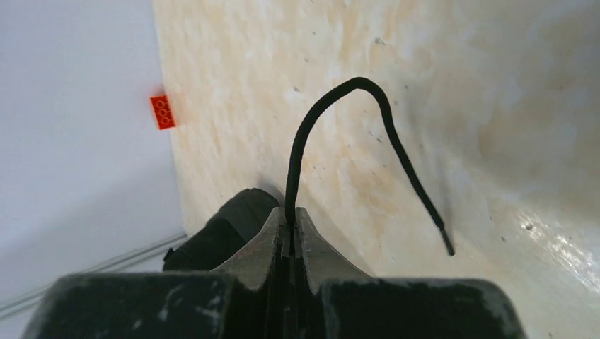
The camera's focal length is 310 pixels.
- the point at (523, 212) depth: 121 mm
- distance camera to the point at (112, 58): 512 mm
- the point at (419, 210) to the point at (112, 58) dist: 559 mm
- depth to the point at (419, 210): 165 mm
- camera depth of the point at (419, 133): 151 mm
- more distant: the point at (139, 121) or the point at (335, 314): the point at (139, 121)
